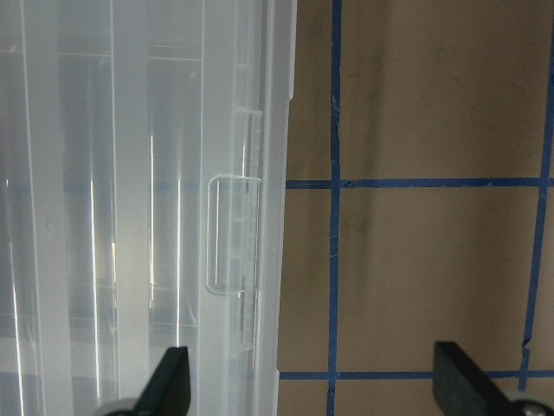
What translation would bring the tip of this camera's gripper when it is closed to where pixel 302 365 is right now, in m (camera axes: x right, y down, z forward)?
(0.017, 0.136, 0.336)

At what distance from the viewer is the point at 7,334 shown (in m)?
0.384

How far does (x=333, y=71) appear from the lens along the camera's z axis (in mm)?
435

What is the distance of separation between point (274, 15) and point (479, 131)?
29.1 centimetres

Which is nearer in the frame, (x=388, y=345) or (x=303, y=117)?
(x=303, y=117)

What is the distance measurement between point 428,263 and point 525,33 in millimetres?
270

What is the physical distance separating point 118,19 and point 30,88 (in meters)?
0.101

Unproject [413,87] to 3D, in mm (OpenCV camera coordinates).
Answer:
(146, -131, 437)

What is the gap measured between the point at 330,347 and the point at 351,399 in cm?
7.5

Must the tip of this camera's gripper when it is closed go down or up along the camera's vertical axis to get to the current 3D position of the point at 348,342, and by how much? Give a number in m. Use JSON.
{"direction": "down", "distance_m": 0.106}

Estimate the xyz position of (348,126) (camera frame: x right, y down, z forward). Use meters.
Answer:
(0.077, -0.090, 0.445)

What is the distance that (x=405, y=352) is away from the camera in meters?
0.492

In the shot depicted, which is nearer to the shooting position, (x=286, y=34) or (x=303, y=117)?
(x=286, y=34)

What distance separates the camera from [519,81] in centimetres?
43.4

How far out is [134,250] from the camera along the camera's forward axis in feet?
1.273

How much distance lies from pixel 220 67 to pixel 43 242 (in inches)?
9.22

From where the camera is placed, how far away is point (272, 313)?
0.312 m

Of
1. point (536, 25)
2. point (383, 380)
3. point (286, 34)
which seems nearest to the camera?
point (286, 34)

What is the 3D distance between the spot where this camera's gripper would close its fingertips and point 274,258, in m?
0.141

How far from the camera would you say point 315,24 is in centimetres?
42.6

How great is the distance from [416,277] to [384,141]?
0.164 m

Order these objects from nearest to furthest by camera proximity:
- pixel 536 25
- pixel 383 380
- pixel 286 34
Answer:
pixel 286 34 → pixel 536 25 → pixel 383 380

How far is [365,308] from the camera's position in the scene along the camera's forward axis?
0.482 meters

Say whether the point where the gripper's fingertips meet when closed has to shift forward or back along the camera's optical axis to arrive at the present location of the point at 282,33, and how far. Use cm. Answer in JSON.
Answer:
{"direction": "forward", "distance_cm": 10.2}

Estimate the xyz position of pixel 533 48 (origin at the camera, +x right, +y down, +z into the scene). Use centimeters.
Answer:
(27.3, -17.1, 42.8)

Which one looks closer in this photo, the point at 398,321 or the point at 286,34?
the point at 286,34

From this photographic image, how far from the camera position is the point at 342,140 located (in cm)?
44.8
